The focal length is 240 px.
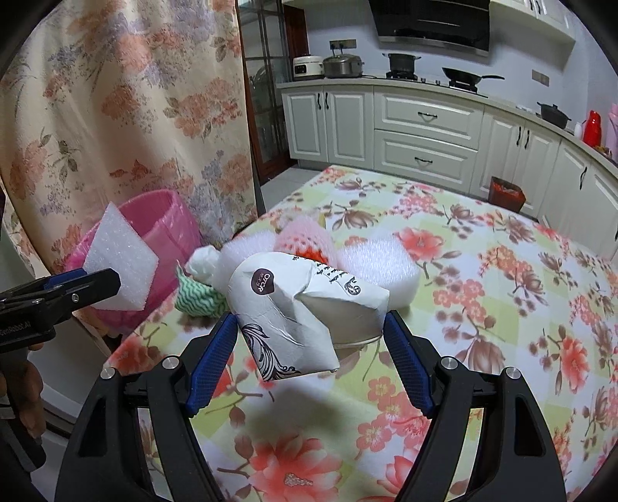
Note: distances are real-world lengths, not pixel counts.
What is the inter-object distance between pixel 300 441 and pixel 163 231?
0.294m

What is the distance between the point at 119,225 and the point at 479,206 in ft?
1.698

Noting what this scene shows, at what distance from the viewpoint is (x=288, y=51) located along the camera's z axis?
1.629m

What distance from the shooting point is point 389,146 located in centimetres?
148.7

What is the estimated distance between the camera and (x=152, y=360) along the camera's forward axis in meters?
0.211

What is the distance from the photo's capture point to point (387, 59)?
141.1 cm

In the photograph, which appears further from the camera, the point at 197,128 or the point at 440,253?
the point at 197,128

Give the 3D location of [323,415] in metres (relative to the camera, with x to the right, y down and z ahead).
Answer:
(0.011, 0.134, 0.167)

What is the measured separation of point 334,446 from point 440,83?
182.1 centimetres

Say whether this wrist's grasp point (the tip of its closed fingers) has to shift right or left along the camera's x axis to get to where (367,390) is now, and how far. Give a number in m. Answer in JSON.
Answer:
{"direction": "right", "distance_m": 0.048}

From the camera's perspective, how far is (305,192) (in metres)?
0.441

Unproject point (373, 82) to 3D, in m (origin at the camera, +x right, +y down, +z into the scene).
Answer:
(0.414, -1.130, 1.221)

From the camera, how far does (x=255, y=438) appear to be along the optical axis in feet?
0.505

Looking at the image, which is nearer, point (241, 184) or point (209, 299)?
point (209, 299)

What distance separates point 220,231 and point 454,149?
1.472 metres

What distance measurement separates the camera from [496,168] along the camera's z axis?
1.126m

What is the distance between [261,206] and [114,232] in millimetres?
678

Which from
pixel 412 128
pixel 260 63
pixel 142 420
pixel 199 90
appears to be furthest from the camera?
pixel 260 63

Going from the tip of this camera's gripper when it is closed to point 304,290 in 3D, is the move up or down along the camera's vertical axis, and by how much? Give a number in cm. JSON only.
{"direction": "up", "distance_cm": 2.1}

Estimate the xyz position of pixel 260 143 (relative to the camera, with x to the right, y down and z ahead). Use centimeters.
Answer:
(-43.7, -98.3, 189.2)

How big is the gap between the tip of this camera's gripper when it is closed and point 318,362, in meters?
0.034

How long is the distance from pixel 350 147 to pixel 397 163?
0.369 m

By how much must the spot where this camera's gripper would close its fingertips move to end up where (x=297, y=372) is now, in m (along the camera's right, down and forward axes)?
(-0.007, 0.016, -0.032)

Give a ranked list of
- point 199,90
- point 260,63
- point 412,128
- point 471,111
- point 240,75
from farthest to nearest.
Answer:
point 260,63 → point 412,128 → point 471,111 → point 240,75 → point 199,90

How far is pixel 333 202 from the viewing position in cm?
40.4

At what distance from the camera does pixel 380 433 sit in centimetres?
14.8

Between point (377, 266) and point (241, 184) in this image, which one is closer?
point (377, 266)
